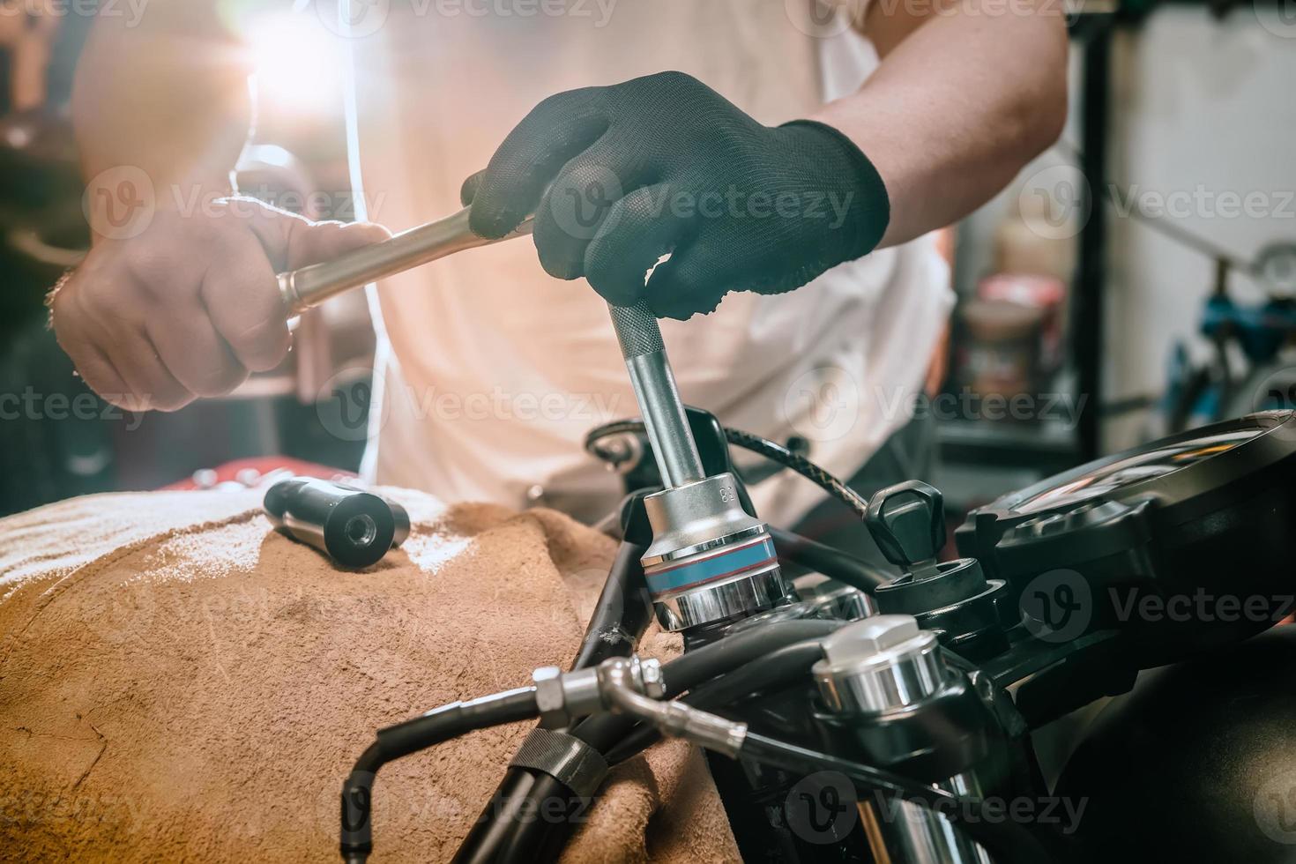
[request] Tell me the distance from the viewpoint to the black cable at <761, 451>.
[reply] Around 54.9 cm
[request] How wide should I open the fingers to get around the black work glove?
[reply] Around 9.9 cm
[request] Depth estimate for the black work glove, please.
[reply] Around 47.6 cm
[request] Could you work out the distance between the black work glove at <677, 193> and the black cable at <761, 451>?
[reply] Around 13.4 cm
